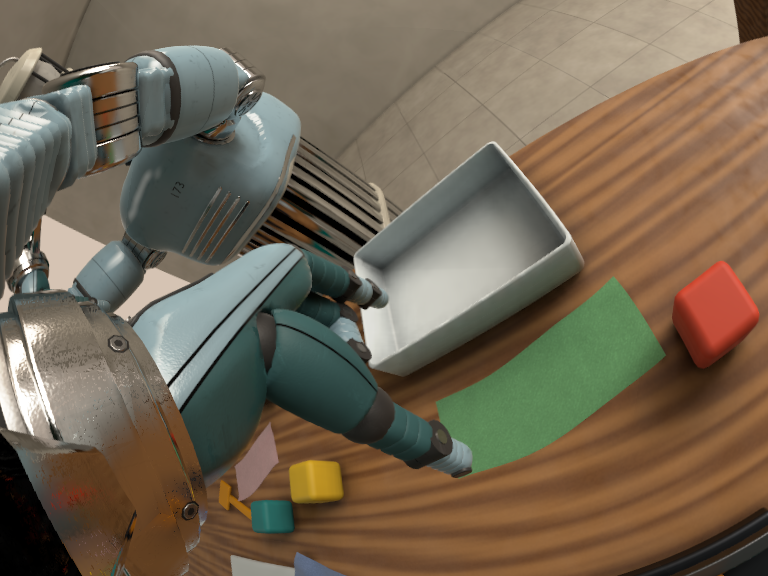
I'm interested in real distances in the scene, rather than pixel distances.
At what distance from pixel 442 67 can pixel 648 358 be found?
256.1 centimetres

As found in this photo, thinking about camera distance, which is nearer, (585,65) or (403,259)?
(403,259)

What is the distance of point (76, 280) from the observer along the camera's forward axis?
1.554 ft

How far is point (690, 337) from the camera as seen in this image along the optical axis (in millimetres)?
142

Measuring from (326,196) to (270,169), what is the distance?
161 mm

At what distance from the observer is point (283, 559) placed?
36.2 centimetres

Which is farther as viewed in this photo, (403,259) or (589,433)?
(403,259)

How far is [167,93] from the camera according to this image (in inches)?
9.64

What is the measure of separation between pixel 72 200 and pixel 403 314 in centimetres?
385.7

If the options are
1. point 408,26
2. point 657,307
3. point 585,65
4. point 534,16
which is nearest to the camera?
point 657,307

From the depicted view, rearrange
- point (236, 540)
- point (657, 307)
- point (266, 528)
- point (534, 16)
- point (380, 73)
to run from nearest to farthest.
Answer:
1. point (657, 307)
2. point (266, 528)
3. point (236, 540)
4. point (534, 16)
5. point (380, 73)

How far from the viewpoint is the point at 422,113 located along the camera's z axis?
2.00 m

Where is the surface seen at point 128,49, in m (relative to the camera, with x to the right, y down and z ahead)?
(-1.917, -1.790, 1.498)

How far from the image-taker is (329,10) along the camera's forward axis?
1721 millimetres

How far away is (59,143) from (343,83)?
257.0 cm

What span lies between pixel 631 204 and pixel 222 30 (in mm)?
2635

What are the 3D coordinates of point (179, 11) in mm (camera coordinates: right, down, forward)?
(-1436, -1941, 1433)

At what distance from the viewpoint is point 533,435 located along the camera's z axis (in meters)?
0.23

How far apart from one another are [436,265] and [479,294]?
0.240 ft

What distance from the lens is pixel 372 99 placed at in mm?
2337

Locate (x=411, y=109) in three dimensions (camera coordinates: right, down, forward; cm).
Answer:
(19.6, -127.4, 213.4)

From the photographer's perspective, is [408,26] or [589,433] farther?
[408,26]

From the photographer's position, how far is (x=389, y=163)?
6.689 ft
